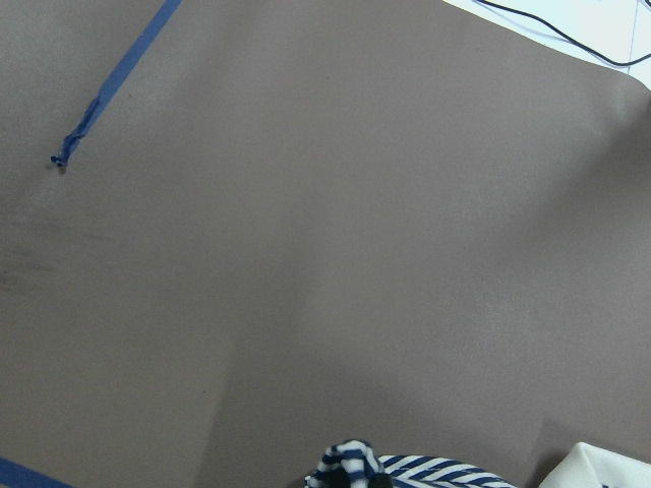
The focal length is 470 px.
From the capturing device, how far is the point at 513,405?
0.892 feet

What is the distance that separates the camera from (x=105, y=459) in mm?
229

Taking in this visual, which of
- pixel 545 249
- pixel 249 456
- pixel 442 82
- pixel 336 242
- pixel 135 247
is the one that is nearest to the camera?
pixel 249 456

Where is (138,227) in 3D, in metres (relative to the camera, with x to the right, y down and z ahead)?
(-0.107, -0.011, 0.272)

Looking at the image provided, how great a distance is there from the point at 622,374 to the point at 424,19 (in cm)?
28.7

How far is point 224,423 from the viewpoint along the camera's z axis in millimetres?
243

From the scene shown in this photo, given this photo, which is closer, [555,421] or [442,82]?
[555,421]

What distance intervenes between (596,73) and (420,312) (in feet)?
0.85

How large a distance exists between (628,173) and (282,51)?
267mm

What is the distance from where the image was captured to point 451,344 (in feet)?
0.91

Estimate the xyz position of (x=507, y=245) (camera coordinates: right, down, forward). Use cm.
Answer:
(11.8, -0.1, 30.9)

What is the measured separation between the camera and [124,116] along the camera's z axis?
11.60 inches

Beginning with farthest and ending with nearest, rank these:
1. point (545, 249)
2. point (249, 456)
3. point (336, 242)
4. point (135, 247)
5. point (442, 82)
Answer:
1. point (442, 82)
2. point (545, 249)
3. point (336, 242)
4. point (135, 247)
5. point (249, 456)

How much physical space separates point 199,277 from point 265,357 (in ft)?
0.19

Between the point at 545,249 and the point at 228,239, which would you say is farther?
the point at 545,249

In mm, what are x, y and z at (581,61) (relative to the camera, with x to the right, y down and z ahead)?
(206, -150, 380)

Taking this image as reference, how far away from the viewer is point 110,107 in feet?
0.97

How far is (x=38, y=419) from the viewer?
0.754ft

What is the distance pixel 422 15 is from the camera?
1.208ft

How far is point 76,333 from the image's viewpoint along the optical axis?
0.25 metres

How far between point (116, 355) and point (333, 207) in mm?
148

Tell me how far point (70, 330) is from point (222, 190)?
0.11 metres

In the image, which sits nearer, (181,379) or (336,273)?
(181,379)
